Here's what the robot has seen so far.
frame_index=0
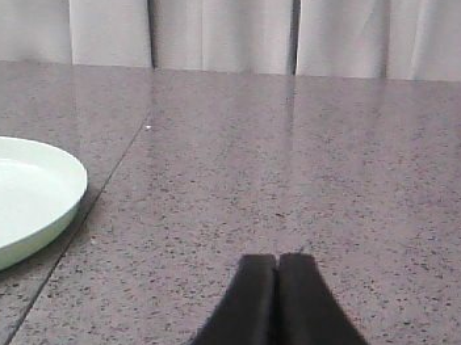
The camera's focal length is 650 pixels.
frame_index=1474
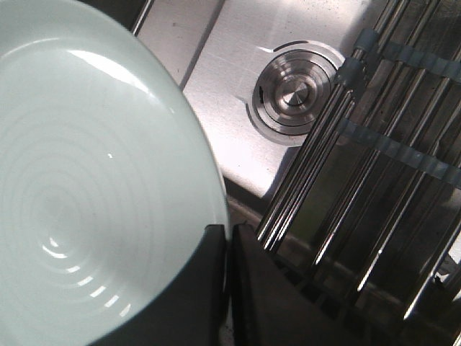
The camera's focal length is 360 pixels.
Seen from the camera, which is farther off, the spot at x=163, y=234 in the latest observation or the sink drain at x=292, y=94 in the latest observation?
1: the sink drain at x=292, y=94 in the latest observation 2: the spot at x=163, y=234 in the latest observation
1: the sink drain at x=292, y=94 in the latest observation
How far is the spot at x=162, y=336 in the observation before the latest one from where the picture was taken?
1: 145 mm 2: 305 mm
2: 305 mm
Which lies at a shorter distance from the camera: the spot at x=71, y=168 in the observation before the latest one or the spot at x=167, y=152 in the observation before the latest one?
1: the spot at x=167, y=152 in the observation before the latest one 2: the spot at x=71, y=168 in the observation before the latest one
2: the spot at x=71, y=168 in the observation before the latest one
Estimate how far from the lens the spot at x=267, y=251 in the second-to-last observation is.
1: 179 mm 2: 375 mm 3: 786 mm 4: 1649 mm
2: 375 mm
